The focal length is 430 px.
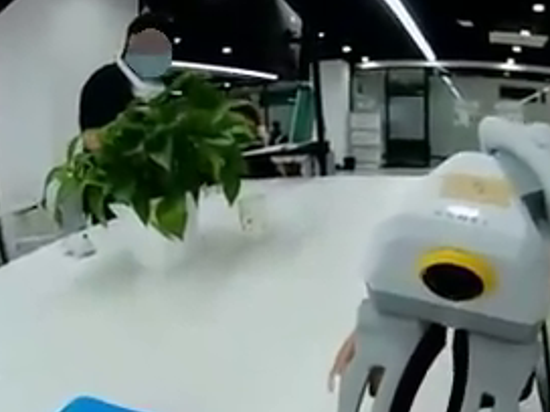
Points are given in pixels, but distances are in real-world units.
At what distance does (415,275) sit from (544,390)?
26.2 cm

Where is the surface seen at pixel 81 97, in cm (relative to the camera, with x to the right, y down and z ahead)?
(-77.9, -46.4, 155.8)

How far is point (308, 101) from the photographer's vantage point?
196.2 cm

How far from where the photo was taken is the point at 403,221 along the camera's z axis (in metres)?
0.140

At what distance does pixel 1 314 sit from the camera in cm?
63.7

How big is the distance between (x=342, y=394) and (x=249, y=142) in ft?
2.075

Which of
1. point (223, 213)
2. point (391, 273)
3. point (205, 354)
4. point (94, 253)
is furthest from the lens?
point (223, 213)

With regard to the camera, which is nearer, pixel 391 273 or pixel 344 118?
pixel 391 273

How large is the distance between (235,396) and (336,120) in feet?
18.829

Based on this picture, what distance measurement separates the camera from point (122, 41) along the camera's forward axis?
350.1 centimetres

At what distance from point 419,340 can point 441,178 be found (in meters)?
0.072

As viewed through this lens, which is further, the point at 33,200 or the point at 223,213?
the point at 33,200

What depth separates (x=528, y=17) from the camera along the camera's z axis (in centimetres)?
418.3

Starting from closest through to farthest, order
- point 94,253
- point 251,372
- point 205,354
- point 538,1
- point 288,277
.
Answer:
1. point 251,372
2. point 205,354
3. point 288,277
4. point 94,253
5. point 538,1

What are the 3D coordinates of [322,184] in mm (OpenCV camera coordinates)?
(184, -84, 1678)

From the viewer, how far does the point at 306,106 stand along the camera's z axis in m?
1.965

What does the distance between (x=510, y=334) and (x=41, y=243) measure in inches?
108.09

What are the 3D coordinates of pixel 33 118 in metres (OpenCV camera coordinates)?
(-1.856, -0.767, 2.857)

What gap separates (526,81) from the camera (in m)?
4.933

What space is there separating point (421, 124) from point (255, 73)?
89.59 inches

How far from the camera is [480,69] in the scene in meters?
5.134

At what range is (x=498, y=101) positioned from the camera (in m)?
5.103

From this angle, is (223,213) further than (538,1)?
No
